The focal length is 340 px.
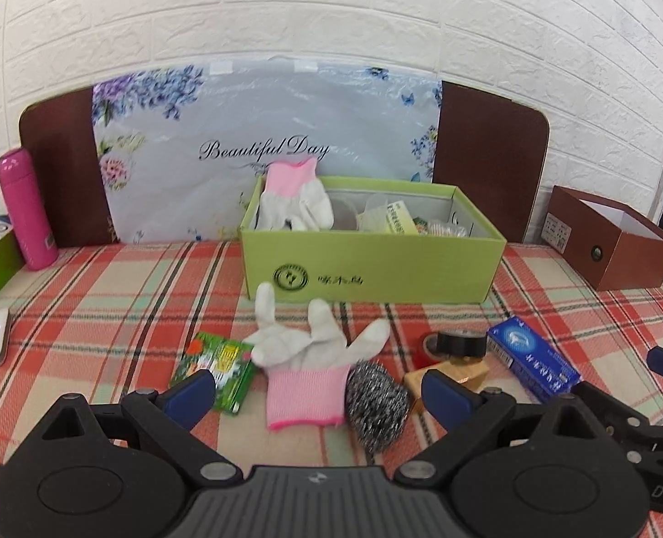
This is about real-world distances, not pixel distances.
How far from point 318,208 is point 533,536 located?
0.35 m

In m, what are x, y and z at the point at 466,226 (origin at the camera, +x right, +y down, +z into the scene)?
(0.180, -0.058, 0.426)

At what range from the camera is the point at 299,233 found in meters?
0.32

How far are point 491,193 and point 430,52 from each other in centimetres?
24.3

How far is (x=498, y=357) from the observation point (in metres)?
0.32

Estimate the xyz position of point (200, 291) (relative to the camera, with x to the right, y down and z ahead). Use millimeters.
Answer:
(-150, 25, 369)

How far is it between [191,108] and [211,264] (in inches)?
8.31

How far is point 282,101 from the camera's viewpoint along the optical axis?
0.40 metres

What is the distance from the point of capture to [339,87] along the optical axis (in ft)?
1.30

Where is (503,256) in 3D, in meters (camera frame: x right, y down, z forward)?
(0.268, -0.022, 0.481)

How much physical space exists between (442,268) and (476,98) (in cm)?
27.6

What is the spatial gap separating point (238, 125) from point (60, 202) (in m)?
0.32

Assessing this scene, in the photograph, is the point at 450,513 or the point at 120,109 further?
the point at 120,109

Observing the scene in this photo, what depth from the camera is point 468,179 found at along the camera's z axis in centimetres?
48.5

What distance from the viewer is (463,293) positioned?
0.37m

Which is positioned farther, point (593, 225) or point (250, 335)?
point (593, 225)

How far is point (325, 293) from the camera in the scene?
1.182 feet

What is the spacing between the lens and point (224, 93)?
1.244 feet

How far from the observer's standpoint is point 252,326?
0.33m

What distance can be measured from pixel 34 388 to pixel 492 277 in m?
0.51

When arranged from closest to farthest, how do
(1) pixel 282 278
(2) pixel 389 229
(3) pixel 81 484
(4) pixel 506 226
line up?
(3) pixel 81 484 < (1) pixel 282 278 < (2) pixel 389 229 < (4) pixel 506 226

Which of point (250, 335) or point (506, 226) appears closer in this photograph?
point (250, 335)

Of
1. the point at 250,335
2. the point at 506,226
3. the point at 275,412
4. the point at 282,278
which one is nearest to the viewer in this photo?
the point at 275,412
